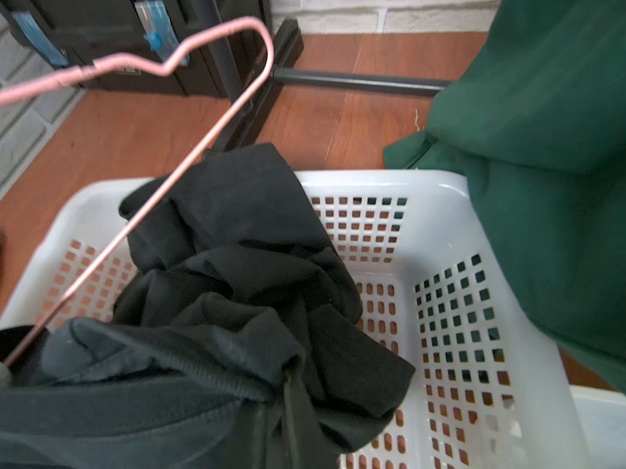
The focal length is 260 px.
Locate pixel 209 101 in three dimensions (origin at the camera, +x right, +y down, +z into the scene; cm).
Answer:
(-17.2, -20.7, 41.6)

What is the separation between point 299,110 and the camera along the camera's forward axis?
0.381 metres

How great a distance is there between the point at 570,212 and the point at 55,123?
79.8 cm

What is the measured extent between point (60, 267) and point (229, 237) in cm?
15.3

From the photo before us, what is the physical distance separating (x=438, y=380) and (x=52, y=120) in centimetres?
78.4

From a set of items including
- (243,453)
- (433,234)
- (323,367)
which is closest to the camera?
(243,453)

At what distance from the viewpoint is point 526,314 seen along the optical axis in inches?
5.92

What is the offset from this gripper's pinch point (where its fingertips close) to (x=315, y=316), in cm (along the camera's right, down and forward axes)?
(1.3, 0.3, 8.6)

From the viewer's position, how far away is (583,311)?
0.127m

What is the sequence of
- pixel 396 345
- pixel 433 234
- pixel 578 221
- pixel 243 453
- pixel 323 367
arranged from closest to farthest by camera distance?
pixel 243 453, pixel 578 221, pixel 323 367, pixel 433 234, pixel 396 345

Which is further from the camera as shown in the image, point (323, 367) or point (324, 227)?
point (324, 227)

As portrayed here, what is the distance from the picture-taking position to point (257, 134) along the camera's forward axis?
363 millimetres

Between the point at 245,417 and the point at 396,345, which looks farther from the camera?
the point at 396,345

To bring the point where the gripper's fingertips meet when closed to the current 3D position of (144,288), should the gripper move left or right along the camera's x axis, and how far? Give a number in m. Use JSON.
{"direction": "left", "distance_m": 0.111}

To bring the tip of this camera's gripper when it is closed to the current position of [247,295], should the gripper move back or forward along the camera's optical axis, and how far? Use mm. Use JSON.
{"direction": "forward", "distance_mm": 77}

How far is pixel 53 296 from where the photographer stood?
195 mm

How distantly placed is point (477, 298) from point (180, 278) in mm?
195

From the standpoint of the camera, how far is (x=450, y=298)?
0.656 ft

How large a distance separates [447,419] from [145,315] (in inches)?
8.42

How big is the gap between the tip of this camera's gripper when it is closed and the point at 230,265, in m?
0.098

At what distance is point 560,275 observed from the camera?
13.4 cm

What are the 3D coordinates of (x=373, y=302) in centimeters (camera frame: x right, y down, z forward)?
(5.3, 5.8, 25.2)

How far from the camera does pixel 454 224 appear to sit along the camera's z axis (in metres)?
0.196

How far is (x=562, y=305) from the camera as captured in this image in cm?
13.3

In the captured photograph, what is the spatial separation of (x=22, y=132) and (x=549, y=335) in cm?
79.2

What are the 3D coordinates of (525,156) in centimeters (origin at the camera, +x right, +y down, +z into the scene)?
(10.4, -3.7, 14.7)

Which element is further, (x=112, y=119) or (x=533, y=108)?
(x=112, y=119)
